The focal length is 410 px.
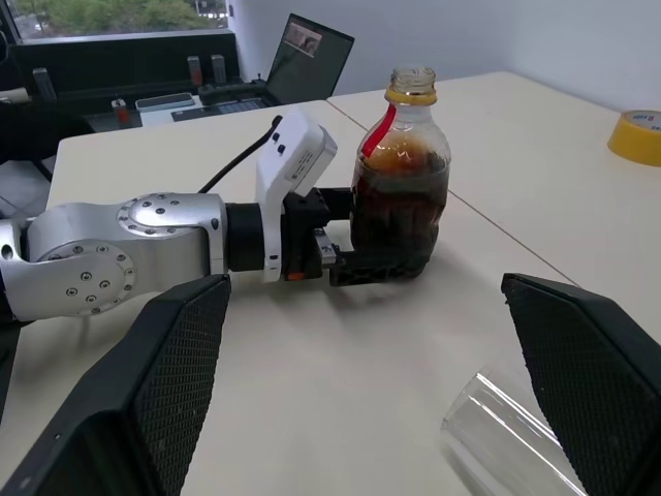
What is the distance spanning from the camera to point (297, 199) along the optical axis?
0.27 meters

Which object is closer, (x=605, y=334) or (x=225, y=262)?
(x=605, y=334)

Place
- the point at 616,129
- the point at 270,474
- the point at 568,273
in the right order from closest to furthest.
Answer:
the point at 270,474, the point at 568,273, the point at 616,129

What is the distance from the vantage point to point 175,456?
0.223ft

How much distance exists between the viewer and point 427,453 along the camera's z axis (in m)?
0.22

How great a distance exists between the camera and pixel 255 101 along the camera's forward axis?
0.98 meters

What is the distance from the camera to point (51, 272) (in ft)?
0.72

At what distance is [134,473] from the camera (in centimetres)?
6.1

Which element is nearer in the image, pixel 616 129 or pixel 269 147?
pixel 269 147

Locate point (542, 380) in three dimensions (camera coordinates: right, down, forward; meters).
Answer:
(0.045, 0.028, 0.085)

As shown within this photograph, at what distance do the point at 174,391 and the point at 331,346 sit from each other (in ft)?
0.69

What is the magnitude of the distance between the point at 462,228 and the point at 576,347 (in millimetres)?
316

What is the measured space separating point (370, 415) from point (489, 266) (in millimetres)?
169

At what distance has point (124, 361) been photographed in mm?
63

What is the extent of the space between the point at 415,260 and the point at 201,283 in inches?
8.93

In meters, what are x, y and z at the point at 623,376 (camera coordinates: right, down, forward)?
(0.046, 0.020, 0.063)

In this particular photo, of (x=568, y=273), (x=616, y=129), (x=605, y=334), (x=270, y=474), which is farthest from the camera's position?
(x=616, y=129)

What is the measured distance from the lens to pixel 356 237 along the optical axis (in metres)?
0.30

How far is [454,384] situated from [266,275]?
0.456 feet

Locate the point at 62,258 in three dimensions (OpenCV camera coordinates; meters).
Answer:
(-0.147, 0.007, 0.221)

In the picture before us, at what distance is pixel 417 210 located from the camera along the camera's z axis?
274mm

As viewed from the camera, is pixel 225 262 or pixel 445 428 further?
pixel 225 262
